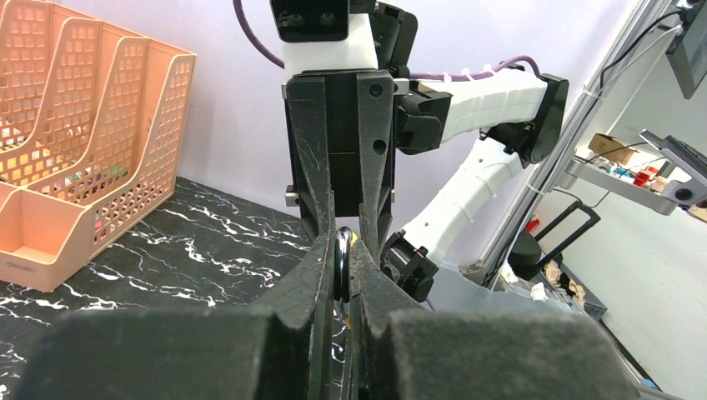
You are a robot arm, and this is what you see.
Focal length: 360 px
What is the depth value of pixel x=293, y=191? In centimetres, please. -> 26.2
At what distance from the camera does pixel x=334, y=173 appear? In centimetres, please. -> 24.0
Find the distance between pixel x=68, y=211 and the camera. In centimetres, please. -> 44.6
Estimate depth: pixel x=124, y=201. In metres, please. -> 0.539
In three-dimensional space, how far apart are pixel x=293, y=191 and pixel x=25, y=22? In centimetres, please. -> 61.3
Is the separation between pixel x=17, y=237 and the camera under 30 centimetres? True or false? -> False
